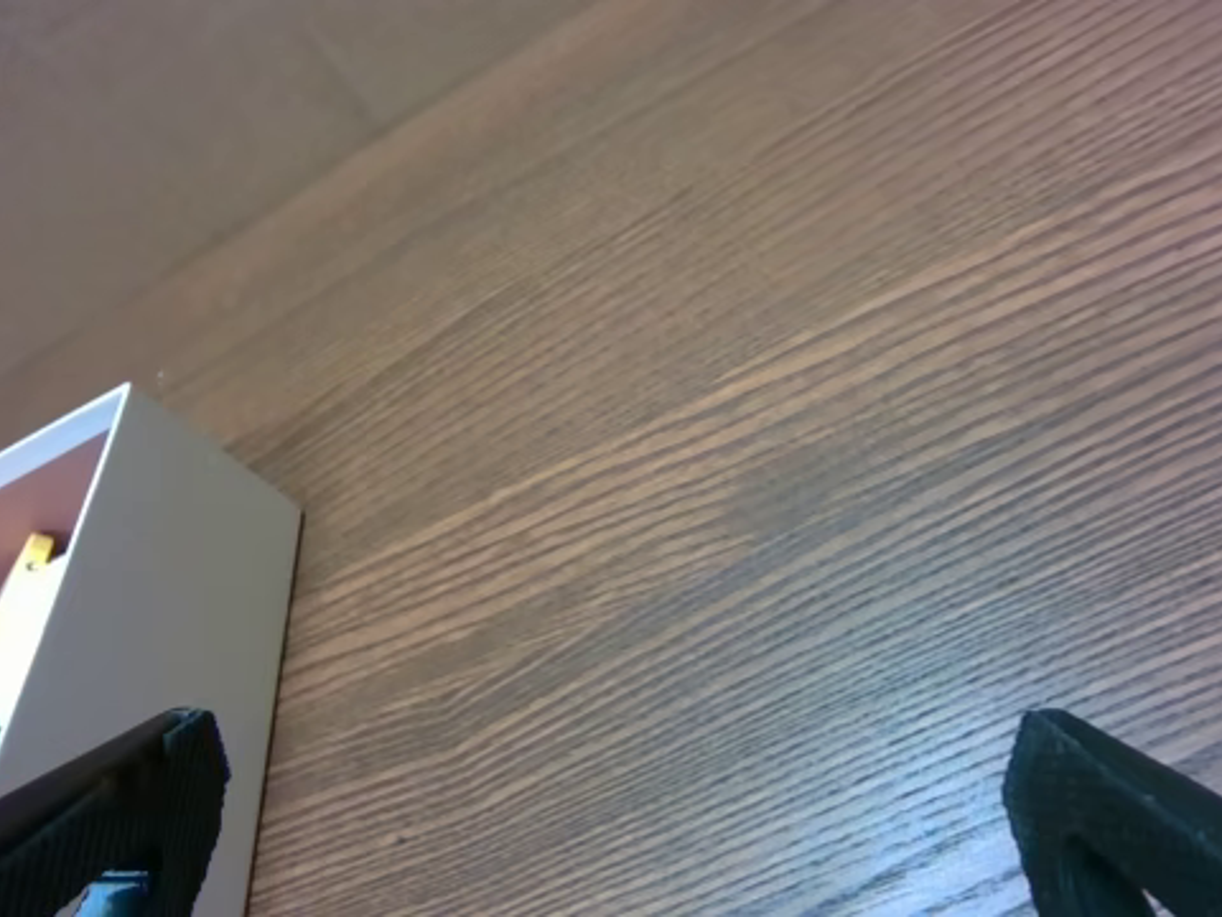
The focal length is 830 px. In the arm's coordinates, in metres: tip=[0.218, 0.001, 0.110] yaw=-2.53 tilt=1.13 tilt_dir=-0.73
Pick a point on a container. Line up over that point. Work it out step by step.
Container: at (179, 587)
Where the gripper would land: below the picture
Offset right in the picture ≈ -0.199 m
Offset up in the picture ≈ 0.104 m
Picture right, in the arm's axes = (cos(yaw), sin(yaw)) = (cos(-2.53), sin(-2.53)) = (-0.819, -0.574)
Picture up, in the arm's axes = (-sin(yaw), cos(yaw)) = (0.574, -0.819)
Move = offset right × picture right + offset up × picture up = -0.199 × (-0.819, -0.574) + 0.104 × (0.574, -0.819) = (0.223, 0.029) m
Goal = tip + move = (0.218, 0.001) + (0.223, 0.029) = (0.441, 0.030) m
Distance to move = √(0.223² + 0.029²) = 0.225 m
Already lined up (within 0.02 m)? 0.225 ≥ 0.02, so no
